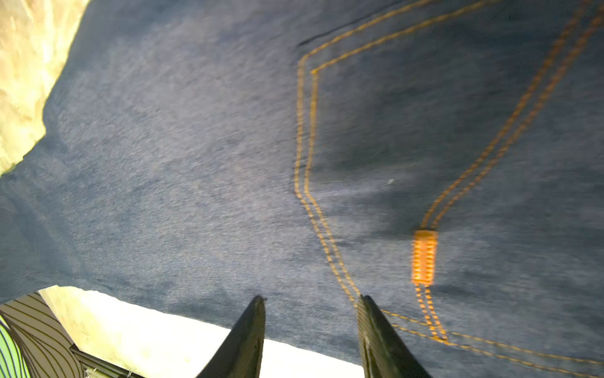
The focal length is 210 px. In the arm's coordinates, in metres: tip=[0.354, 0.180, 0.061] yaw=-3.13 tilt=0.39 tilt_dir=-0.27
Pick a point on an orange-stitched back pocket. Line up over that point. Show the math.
Orange-stitched back pocket: at (441, 114)
Where the gripper would land: (335, 240)
Error right in the image ≈ 0.046 m
Error up in the image ≈ 0.074 m
Image right, in the arm's axes = (cos(yaw), sin(yaw)) = (cos(-3.13), sin(-3.13)) = (-1.000, -0.012)
Image up, in the arm's axes = (-sin(yaw), cos(yaw)) = (0.012, -1.000)
Move = error right · image right + error up · image up = 0.046 · (-1.000, -0.012) + 0.074 · (0.012, -1.000) = (-0.045, -0.075) m
Target = tip + move = (0.354, 0.180) + (-0.045, -0.075) = (0.309, 0.105) m
Distance to move = √((-0.045)² + (-0.075)²) = 0.087 m
Lined up before the move (within 0.02 m)? 0.087 ≥ 0.02, so no
